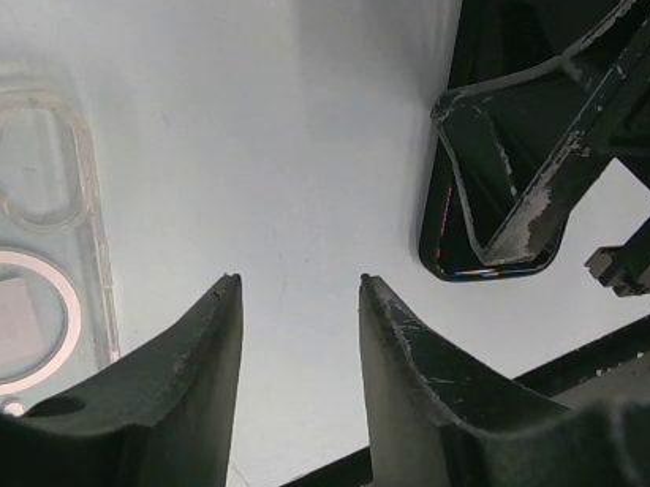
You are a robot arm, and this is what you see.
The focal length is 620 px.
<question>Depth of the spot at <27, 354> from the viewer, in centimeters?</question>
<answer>roughly 21.0 cm</answer>
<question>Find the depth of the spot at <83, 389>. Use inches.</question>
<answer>roughly 3.2 in</answer>
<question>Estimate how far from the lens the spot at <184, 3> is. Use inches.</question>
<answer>roughly 7.6 in</answer>
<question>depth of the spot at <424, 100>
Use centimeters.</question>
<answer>roughly 24.6 cm</answer>
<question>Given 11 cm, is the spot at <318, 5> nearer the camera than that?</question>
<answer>no</answer>
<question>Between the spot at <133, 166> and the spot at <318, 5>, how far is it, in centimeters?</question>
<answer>roughly 8.6 cm</answer>
